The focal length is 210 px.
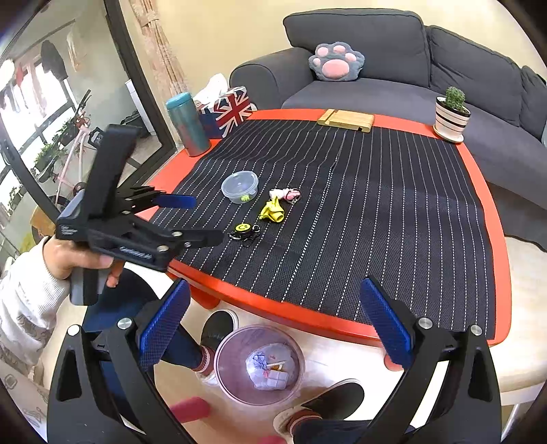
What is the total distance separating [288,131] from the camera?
18.21 inches

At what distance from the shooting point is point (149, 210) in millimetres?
383

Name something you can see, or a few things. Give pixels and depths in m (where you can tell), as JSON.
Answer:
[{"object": "Union Jack box", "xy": [227, 106], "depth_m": 0.492}, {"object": "trash bin", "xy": [262, 365], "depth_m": 0.524}, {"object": "red table", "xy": [499, 259]}]

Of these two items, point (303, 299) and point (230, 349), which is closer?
point (303, 299)

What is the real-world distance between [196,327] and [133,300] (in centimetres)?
48.5

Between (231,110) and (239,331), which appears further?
(231,110)

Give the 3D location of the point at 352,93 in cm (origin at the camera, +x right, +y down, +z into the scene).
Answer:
(31.8, -51.6, 69.6)

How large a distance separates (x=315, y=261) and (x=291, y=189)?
0.118m

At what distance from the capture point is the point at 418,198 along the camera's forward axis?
0.267 meters

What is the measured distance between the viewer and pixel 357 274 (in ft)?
0.728

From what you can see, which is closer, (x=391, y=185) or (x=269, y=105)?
(x=391, y=185)

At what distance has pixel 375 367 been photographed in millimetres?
471

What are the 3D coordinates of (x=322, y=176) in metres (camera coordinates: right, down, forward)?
(0.079, -0.073, 0.331)

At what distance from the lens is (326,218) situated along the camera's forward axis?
0.928ft

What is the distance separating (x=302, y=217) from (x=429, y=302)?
203 mm

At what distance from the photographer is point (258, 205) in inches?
12.79

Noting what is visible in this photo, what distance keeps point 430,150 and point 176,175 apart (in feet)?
1.883

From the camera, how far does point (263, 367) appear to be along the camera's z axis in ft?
1.706
